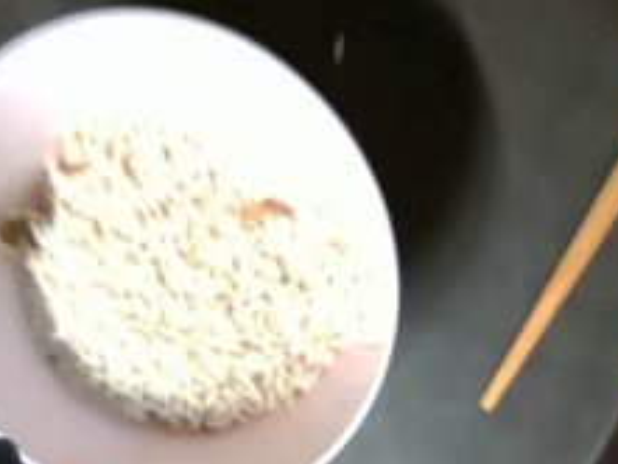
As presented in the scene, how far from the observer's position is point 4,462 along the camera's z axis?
94 mm

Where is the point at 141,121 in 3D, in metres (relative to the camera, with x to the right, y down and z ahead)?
(-0.045, -0.030, 0.243)

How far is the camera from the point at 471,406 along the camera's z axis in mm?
245

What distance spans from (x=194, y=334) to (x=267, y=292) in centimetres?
2.2

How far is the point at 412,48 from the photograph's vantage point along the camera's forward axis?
0.228m

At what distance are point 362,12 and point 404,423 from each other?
11.1 centimetres

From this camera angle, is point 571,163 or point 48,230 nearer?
point 571,163

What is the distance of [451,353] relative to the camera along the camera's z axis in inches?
9.56

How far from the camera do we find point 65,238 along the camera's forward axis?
0.246m

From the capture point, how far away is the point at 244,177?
239 millimetres

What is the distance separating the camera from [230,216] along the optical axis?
9.48 inches

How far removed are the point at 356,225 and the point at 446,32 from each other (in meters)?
0.054

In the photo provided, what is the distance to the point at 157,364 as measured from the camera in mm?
245

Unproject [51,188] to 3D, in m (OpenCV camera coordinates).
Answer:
(-0.070, -0.012, 0.248)

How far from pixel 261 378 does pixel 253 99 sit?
0.074m

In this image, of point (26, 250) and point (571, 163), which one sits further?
point (26, 250)

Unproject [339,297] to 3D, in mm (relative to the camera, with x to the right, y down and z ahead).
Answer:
(8, 17, 238)

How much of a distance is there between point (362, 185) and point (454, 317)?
6.3 centimetres

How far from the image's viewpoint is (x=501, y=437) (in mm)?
244

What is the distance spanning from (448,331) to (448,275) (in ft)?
0.050
